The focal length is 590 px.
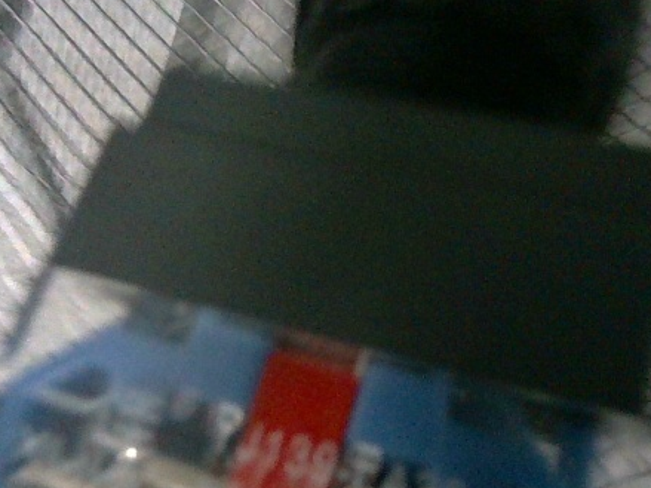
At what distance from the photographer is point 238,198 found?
0.065 meters

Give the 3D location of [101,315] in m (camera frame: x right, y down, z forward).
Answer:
(-0.023, 0.008, 0.063)

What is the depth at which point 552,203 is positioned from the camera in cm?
5.9

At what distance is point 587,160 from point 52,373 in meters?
0.060

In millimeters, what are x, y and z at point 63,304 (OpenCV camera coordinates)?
(-28, 7, 65)

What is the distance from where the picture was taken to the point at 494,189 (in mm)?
61

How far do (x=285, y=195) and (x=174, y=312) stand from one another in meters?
0.017

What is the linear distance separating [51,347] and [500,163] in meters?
0.051

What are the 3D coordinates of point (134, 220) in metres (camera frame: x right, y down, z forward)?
(-0.020, -0.002, 0.065)

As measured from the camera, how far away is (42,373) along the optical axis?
6.3cm

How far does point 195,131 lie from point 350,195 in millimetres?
20

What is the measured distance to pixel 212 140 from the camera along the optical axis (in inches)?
2.69

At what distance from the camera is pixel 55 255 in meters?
0.066

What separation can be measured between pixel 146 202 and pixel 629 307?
51 mm

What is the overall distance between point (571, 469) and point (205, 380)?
3.6 cm

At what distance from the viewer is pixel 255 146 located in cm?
6.7

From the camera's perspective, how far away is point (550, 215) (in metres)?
0.059

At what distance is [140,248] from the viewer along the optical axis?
6.4 cm
